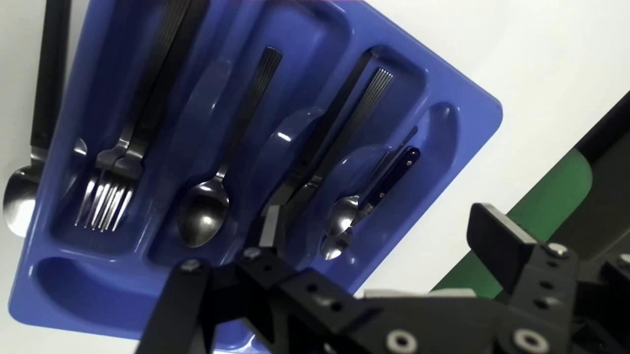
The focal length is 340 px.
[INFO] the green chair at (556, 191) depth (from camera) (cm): 35.8
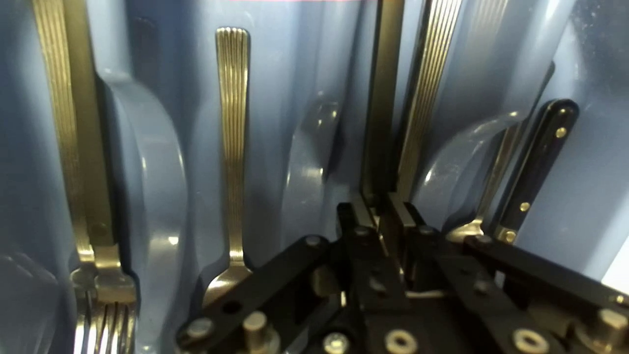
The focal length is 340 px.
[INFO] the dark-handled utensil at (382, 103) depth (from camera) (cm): 14.9
